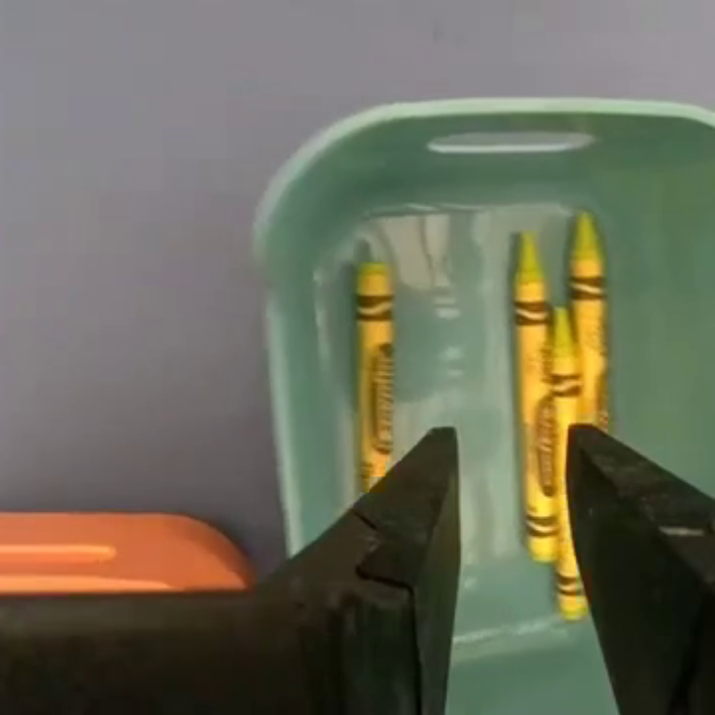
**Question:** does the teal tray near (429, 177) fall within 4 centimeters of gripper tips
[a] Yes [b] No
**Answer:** [b] No

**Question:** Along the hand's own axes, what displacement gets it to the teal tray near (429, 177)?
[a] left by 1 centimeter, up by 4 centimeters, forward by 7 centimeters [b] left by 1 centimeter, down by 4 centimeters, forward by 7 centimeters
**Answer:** [a] left by 1 centimeter, up by 4 centimeters, forward by 7 centimeters

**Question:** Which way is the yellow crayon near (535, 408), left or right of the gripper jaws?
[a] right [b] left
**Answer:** [a] right

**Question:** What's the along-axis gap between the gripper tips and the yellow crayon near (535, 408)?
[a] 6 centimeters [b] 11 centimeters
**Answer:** [a] 6 centimeters

